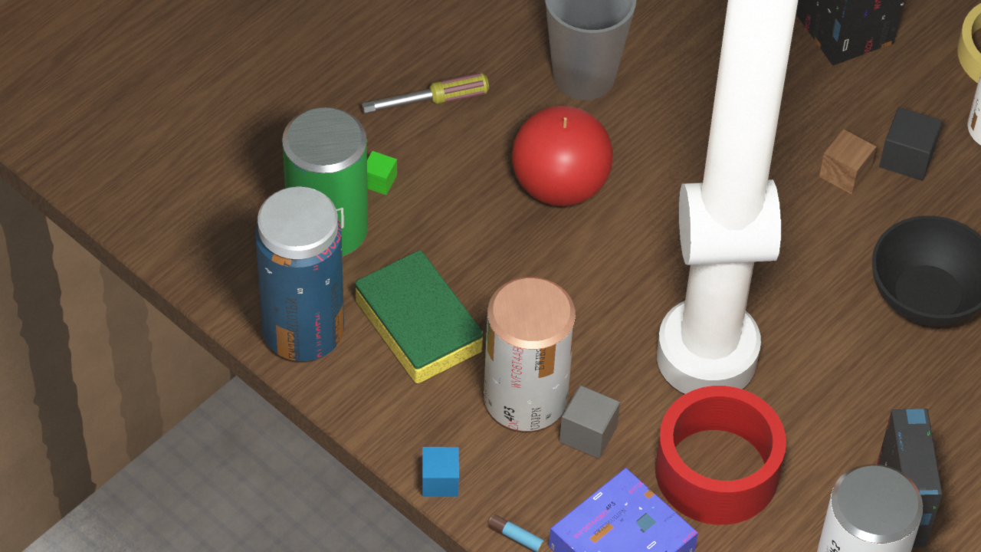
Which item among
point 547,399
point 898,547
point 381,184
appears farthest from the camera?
point 381,184

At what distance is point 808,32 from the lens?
7.700 ft

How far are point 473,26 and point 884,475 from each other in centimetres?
61.7

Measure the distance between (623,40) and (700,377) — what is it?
1.044 feet

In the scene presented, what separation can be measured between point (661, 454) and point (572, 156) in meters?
0.27

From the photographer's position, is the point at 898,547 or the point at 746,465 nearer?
the point at 898,547

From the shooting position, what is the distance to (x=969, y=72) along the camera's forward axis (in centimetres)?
232.2

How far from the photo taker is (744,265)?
2007 mm

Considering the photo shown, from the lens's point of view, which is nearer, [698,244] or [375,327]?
[698,244]

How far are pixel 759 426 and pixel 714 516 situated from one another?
0.265 feet

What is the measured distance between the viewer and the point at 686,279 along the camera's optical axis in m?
2.19

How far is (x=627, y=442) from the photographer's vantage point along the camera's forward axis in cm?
209.5

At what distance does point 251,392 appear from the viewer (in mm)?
3094

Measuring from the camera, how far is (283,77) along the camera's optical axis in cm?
230.2

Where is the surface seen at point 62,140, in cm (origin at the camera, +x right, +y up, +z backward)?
(-35.9, 11.3, -225.5)

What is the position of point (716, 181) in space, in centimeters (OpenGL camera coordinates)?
(16.3, 6.8, -193.1)

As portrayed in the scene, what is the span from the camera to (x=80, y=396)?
285.8 cm
